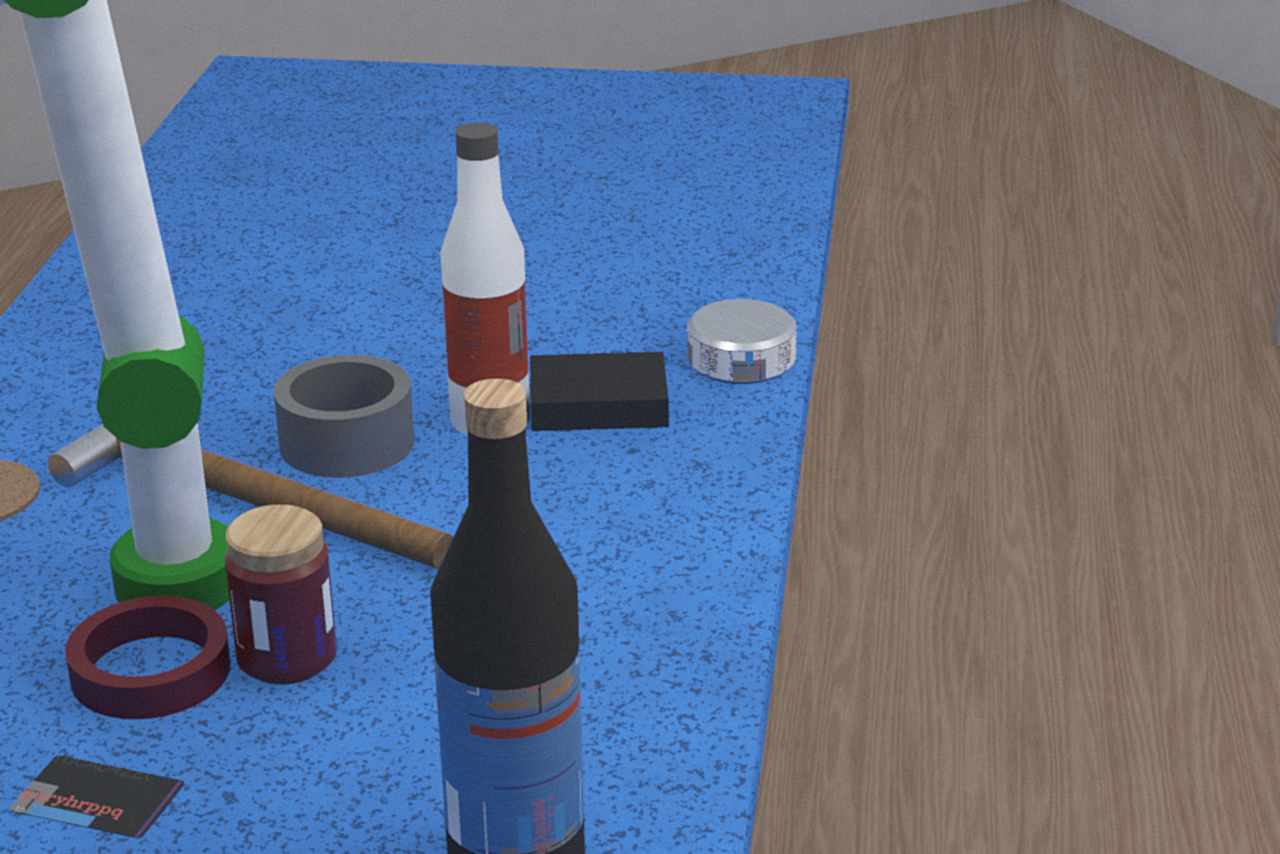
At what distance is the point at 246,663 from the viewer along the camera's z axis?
1406 mm

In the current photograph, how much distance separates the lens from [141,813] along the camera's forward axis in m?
1.303

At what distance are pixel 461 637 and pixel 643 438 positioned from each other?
1.807 ft

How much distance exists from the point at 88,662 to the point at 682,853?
1.294 ft

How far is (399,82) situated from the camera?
231.9 centimetres

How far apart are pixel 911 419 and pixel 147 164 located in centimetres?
137.7

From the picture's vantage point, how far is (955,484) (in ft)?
9.980

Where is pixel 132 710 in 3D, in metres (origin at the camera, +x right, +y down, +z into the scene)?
(-0.308, 0.172, 1.378)

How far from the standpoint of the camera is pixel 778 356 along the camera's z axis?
1.743 m

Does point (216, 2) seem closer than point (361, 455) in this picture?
No

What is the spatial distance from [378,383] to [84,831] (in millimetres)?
488

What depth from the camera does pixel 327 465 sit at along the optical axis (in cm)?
162.6

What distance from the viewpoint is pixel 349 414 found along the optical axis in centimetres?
161.3

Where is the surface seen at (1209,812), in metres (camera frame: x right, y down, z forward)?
(0.612, 0.415, 2.441)

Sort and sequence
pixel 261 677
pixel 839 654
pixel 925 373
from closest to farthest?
pixel 261 677 → pixel 839 654 → pixel 925 373

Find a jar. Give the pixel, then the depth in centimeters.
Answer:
[280,594], 137.2 centimeters

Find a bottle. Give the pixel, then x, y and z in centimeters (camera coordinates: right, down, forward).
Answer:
[507,654], at (-6.7, 11.4, 114.0)

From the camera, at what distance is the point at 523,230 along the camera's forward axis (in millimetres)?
1999

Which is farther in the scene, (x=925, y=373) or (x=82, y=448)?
(x=925, y=373)
